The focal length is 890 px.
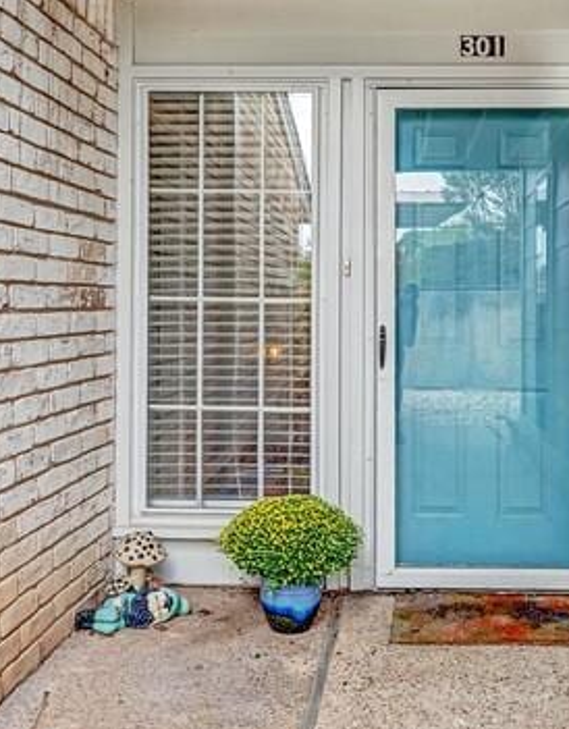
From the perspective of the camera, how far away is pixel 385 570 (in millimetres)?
3834

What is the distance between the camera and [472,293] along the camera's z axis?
3862 mm

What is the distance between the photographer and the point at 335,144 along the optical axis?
3943 millimetres

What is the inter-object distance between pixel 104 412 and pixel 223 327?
2.05ft

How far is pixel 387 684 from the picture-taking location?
2.82 meters

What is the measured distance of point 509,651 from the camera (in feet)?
10.1

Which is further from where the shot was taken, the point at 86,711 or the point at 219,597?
the point at 219,597

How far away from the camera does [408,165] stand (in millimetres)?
3939

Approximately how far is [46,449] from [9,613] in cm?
61

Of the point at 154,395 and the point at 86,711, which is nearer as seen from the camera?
the point at 86,711

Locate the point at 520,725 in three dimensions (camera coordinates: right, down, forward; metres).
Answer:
(0.69, 1.06, 2.46)

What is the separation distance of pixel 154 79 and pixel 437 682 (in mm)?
2761

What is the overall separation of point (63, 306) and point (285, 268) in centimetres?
101

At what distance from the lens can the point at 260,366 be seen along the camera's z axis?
3970 mm

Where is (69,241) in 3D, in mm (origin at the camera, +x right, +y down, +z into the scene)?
(-783, -439, 3480)

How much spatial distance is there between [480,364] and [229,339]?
3.62ft

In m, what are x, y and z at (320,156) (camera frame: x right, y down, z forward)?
(0.17, -0.88, 3.96)

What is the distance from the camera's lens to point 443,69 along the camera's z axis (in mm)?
3885

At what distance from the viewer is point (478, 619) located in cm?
340

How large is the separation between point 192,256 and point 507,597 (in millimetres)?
2010
